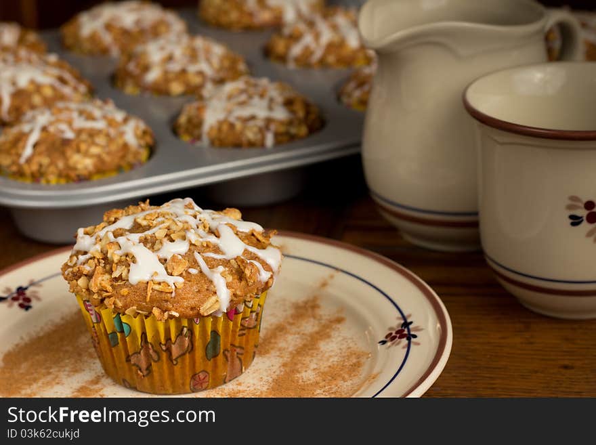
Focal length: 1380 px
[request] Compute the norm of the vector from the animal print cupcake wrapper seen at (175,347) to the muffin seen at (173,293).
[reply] 27 millimetres
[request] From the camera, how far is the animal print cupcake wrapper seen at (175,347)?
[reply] 499 millimetres
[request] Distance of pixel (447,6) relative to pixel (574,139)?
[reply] 130 millimetres
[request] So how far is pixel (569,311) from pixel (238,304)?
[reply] 137 millimetres
